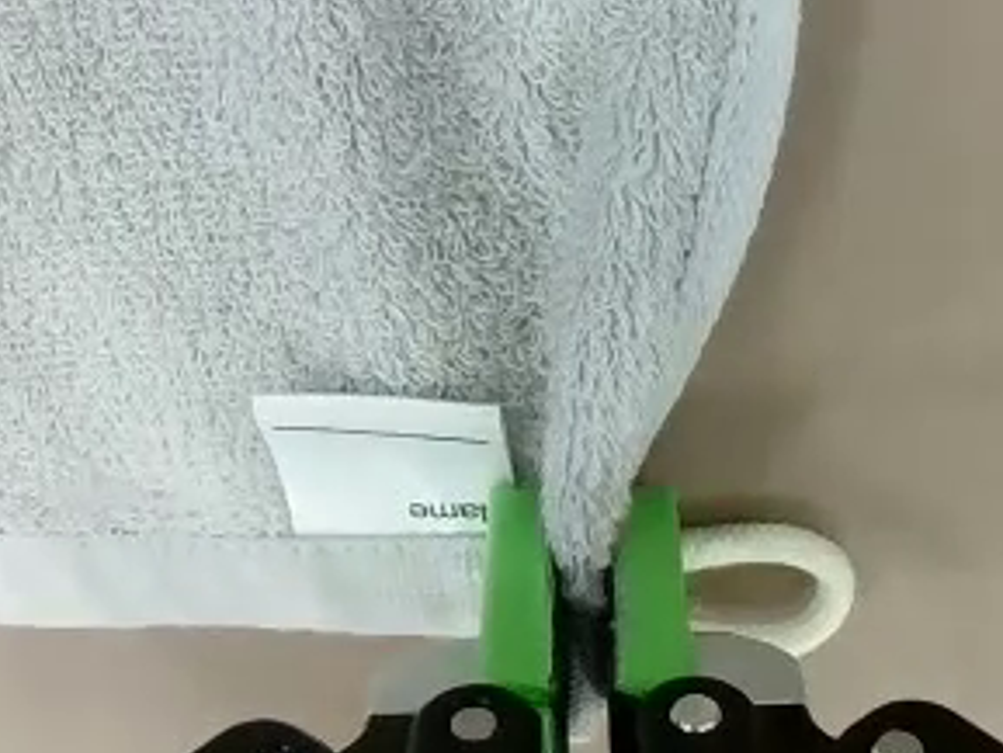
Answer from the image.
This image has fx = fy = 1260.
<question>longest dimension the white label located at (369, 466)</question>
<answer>3.1 cm end to end.</answer>
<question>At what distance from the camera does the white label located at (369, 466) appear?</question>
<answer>16.0 cm.</answer>
